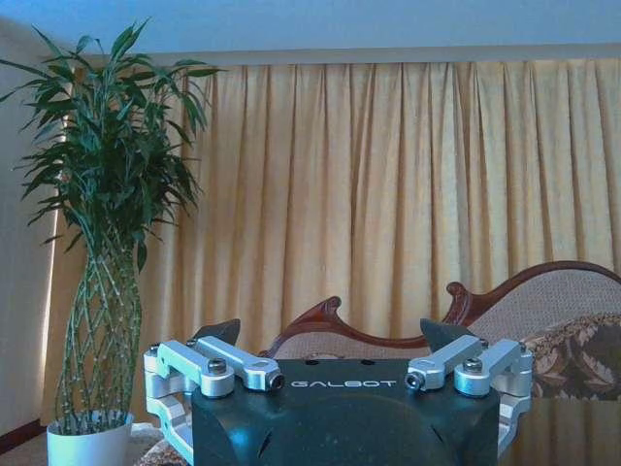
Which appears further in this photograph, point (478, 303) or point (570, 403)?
point (478, 303)

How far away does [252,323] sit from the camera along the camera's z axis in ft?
7.61

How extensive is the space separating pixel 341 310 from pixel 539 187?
1.42 m

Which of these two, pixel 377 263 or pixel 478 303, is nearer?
pixel 478 303

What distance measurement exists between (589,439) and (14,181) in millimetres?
2682

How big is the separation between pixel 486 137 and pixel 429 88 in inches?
18.39

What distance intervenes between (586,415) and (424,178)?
6.399 feet

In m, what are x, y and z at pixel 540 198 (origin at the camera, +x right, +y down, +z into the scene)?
(1.389, -0.243, 2.303)

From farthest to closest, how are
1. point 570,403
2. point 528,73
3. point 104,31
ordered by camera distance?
point 528,73
point 104,31
point 570,403

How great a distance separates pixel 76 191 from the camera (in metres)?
1.63

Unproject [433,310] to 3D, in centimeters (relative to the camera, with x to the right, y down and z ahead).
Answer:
(70.7, 41.8, 222.7)

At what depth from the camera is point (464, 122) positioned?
7.785 feet

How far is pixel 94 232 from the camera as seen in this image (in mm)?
1675

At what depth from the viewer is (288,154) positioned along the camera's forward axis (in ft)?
7.91

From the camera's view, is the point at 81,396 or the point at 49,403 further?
the point at 49,403

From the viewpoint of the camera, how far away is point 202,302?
2308 millimetres

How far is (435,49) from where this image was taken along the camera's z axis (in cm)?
226.5

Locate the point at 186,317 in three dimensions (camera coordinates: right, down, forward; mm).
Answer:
(-762, 483, 2318)

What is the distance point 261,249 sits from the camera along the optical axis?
2.36 m

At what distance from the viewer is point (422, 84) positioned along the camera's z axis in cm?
240.3

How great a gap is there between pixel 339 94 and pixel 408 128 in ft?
1.59

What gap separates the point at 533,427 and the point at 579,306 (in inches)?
57.38

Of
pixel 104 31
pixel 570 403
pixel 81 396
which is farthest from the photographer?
pixel 104 31
